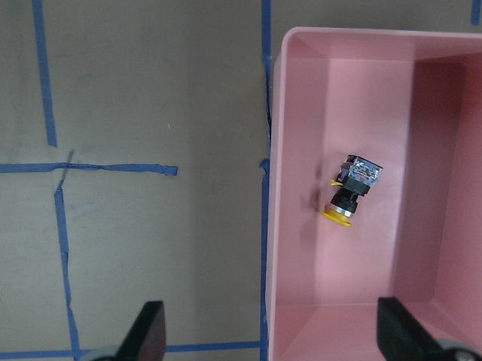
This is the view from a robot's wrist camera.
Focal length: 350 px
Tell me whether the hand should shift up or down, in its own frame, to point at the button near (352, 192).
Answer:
up
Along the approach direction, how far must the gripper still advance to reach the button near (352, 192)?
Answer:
0.228 m
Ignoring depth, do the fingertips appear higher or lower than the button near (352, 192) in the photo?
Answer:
lower
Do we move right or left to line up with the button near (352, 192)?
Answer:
right
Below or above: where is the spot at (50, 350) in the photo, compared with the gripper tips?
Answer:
below
